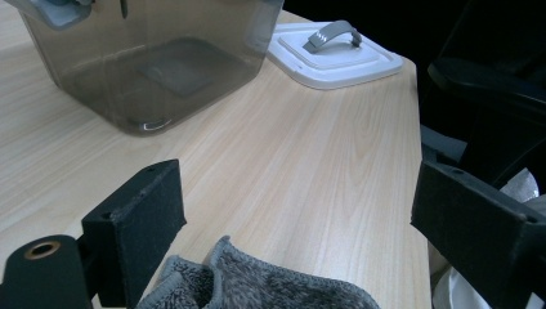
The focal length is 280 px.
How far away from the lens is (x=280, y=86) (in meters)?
0.347

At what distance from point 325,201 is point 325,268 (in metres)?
0.058

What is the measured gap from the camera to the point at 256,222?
8.05 inches

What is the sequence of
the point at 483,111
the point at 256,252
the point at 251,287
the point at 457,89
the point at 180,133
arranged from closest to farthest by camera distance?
the point at 251,287, the point at 256,252, the point at 180,133, the point at 457,89, the point at 483,111

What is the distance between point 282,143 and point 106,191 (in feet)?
0.501

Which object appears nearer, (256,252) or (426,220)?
(426,220)

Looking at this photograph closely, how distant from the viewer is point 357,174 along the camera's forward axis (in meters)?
0.266

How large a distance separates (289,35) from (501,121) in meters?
0.354

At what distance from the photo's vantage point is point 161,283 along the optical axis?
149mm

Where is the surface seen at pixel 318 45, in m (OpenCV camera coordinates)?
(0.067, -0.160, 0.409)

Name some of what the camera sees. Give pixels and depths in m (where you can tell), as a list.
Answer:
- white lid (335,54): 0.421 m
- grey fuzzy cloth (258,287): 0.158 m
- clear box (155,66)

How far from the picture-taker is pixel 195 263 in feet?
0.548

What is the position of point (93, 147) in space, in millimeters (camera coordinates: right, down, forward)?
(-140, -6, 217)

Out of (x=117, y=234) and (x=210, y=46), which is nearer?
(x=117, y=234)

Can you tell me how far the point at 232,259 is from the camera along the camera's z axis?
0.166 metres

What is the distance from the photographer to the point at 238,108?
295 mm

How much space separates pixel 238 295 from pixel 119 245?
0.100m

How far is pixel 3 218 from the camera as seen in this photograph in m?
0.165
